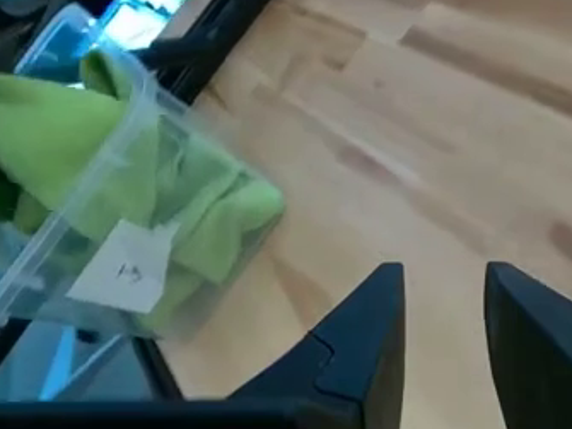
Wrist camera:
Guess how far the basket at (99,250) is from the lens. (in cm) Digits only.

37.7

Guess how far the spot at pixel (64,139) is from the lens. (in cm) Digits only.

37.3

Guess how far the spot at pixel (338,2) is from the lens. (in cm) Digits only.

51.7

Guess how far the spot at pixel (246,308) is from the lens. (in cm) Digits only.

43.7

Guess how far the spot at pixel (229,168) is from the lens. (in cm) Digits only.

42.7

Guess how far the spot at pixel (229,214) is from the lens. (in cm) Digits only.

42.5

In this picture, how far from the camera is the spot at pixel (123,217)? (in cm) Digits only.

37.7

